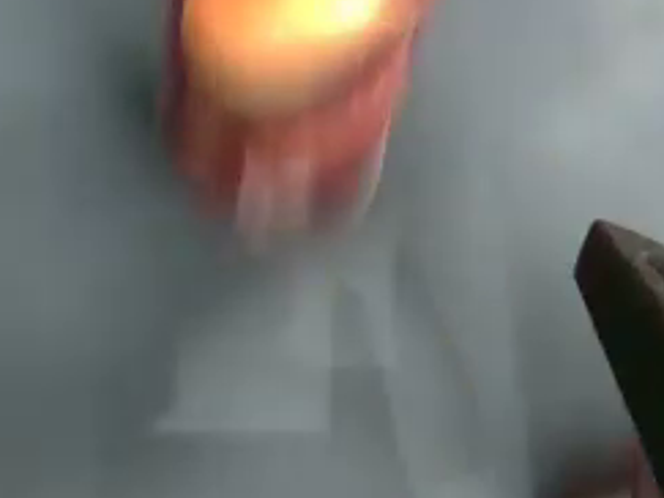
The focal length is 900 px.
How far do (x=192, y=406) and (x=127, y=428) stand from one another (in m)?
0.018

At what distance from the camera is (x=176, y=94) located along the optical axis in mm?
234

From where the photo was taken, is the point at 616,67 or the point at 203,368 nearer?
the point at 203,368

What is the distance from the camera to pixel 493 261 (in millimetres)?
257

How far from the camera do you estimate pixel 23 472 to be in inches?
8.35

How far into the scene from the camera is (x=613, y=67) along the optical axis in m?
0.296

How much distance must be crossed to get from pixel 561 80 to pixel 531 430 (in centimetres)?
11.5

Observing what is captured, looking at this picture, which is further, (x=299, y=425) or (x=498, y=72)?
(x=498, y=72)

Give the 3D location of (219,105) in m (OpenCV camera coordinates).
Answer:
(-0.028, -0.035, 0.218)

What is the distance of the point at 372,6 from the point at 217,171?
0.075 metres

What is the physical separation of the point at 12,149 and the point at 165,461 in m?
0.107

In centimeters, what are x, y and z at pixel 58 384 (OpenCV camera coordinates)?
(-7.2, 3.6, 22.4)

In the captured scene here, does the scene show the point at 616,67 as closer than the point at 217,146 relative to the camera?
No

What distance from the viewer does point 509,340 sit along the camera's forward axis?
246 mm

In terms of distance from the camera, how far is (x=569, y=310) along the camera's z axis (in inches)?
9.94

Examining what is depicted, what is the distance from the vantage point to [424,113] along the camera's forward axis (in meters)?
0.280

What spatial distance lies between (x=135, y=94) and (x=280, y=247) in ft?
0.226

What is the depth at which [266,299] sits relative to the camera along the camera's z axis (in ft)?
0.802

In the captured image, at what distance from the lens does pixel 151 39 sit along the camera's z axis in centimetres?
28.2

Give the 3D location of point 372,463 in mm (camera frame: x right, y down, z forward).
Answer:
(10, 54, 225)

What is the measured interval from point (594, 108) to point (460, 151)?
4.5 centimetres
